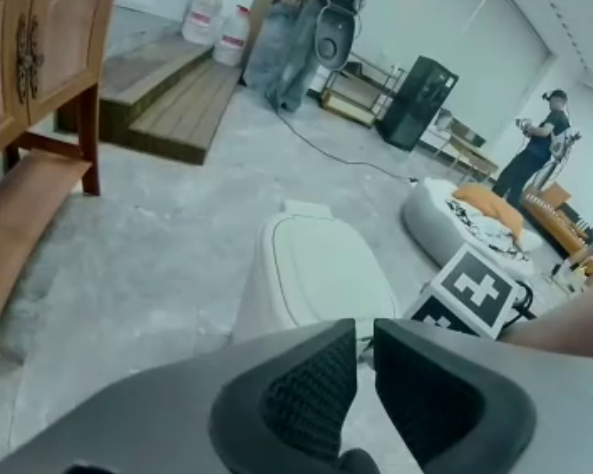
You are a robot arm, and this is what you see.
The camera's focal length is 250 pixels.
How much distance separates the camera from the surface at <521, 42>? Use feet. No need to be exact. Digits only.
7
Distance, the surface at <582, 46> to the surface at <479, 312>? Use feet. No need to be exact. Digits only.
18
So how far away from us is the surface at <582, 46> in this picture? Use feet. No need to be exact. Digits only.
5
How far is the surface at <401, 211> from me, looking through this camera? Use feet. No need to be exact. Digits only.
5
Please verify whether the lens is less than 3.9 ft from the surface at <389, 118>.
no
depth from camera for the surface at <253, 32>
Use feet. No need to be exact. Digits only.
7
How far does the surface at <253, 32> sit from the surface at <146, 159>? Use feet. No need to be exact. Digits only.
6
